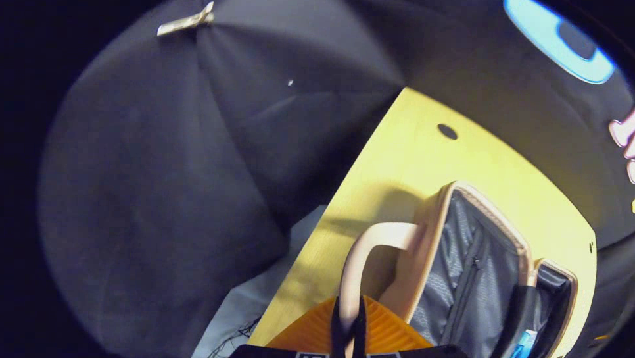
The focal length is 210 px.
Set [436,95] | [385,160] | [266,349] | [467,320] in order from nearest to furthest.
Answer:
1. [266,349]
2. [467,320]
3. [385,160]
4. [436,95]

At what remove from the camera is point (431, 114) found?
434mm

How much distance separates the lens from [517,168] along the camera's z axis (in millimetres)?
360

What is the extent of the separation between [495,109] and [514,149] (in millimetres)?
163

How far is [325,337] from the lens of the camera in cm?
7.1

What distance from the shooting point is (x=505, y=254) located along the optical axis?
204 mm

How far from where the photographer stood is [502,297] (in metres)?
0.169

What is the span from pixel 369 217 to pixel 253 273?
0.657 m

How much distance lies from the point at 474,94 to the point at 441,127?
0.481ft

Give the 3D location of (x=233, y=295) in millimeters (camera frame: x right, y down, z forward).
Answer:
(-402, 560, 746)

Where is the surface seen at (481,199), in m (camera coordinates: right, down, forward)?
(0.218, 0.024, 0.218)

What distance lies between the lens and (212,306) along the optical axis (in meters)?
0.642

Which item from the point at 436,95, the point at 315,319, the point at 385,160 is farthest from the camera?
the point at 436,95

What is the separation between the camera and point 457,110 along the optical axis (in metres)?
0.447

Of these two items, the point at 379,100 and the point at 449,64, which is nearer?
the point at 449,64

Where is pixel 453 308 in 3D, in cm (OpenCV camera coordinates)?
(17.1, 18.7, 17.9)

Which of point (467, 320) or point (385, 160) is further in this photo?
point (385, 160)

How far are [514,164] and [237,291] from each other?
113.5cm

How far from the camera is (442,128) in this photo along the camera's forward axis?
40.3cm

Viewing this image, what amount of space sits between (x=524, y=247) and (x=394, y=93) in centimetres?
52.9

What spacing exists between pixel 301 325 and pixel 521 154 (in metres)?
0.686

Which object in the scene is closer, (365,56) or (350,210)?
(350,210)

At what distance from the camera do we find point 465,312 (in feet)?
0.554
